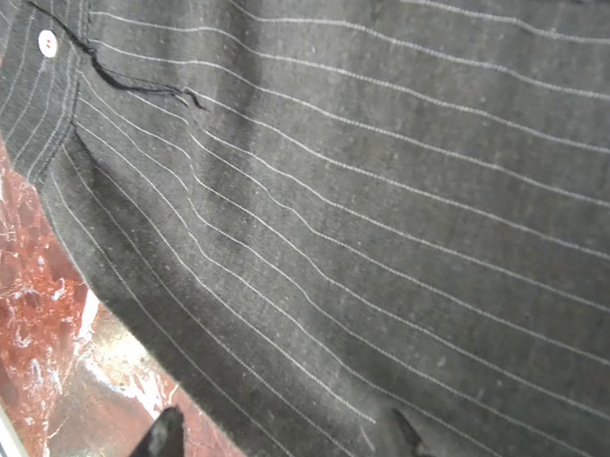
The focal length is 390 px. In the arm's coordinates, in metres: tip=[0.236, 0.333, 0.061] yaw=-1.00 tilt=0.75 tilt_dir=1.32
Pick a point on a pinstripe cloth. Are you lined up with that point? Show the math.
Pinstripe cloth: at (426, 146)
Where the gripper would land if lowered straight down: (334, 375)
Gap right in the picture: about 0.030 m
Gap up in the picture: about 0.067 m
Picture right, in the arm's axes = (cos(yaw), sin(yaw)) = (cos(-1.00), sin(-1.00)) = (0.540, -0.841)
Picture up, in the arm's axes = (-sin(yaw), cos(yaw)) = (0.841, 0.540)
Move = gap right * picture right + gap up * picture up = 0.030 * (0.540, -0.841) + 0.067 * (0.841, 0.540) = (0.073, 0.011) m
Target = tip + move = (0.236, 0.333) + (0.073, 0.011) = (0.309, 0.344) m
Distance to move = sqrt(0.073^2 + 0.011^2) = 0.074 m
Lined up (within 0.02 m)? 0.074 >= 0.02, so no
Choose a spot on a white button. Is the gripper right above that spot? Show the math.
White button: at (48, 43)
Where the gripper would land if lowered straight down: (334, 375)
Gap right in the picture: about -0.138 m
Gap up in the picture: about 0.130 m
Picture right, in the arm's axes = (cos(yaw), sin(yaw)) = (cos(-1.00), sin(-1.00)) = (0.540, -0.841)
Picture up, in the arm's axes = (-sin(yaw), cos(yaw)) = (0.841, 0.540)
Move = gap right * picture right + gap up * picture up = -0.138 * (0.540, -0.841) + 0.130 * (0.841, 0.540) = (0.035, 0.186) m
Target = tip + move = (0.236, 0.333) + (0.035, 0.186) = (0.271, 0.519) m
Distance to move = sqrt(0.035^2 + 0.186^2) = 0.189 m
Lined up (within 0.02 m)? 0.189 >= 0.02, so no
